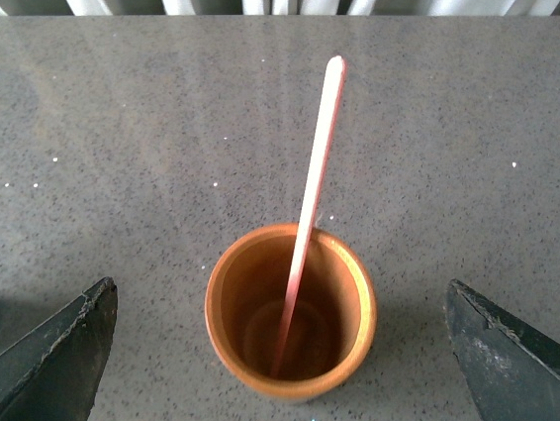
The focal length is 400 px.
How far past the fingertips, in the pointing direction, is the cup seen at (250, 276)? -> 4.2 in from the fingertips.
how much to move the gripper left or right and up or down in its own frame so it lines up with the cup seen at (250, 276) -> It's 0.2 in to the left and 3.5 in down.
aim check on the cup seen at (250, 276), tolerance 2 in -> No
